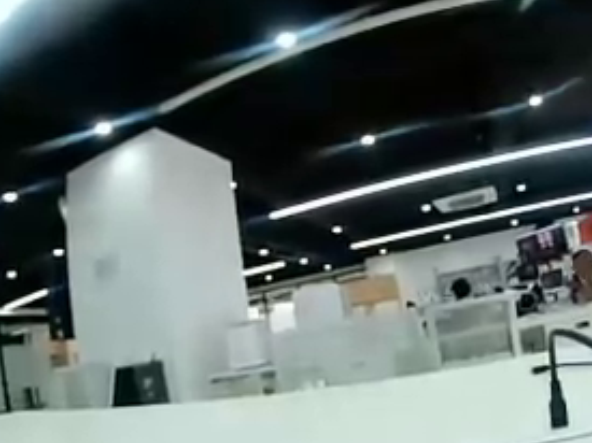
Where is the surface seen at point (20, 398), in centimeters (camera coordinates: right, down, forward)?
(-577.0, 330.6, 754.9)

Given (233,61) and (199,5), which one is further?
(233,61)

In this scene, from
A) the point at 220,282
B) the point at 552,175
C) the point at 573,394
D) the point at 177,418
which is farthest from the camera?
the point at 552,175

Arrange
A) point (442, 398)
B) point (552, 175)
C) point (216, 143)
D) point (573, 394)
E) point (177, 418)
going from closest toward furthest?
point (573, 394), point (442, 398), point (177, 418), point (216, 143), point (552, 175)

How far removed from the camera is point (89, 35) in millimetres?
2707

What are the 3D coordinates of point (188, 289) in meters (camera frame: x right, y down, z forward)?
(-0.759, 0.457, 3.107)

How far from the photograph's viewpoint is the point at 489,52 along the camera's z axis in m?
3.428

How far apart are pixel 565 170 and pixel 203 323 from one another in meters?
4.614

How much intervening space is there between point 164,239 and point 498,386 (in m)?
2.693

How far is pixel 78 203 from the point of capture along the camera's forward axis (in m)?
3.351

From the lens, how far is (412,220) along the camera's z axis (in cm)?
528.5

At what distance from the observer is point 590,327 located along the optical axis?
1.889 metres

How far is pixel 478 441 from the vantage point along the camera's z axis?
366 mm

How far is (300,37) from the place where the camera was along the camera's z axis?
2.723 m

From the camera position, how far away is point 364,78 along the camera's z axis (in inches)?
147.19

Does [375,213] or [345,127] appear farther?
[375,213]

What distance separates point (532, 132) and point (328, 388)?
15.472ft

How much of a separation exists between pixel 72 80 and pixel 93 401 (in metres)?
2.532

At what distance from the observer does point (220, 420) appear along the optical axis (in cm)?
81.4

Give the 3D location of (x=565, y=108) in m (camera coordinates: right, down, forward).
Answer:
(2.838, -1.324, 4.220)

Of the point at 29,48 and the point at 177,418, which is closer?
the point at 177,418

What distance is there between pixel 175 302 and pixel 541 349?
7.422 feet

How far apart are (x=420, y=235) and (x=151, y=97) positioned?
350.3 centimetres
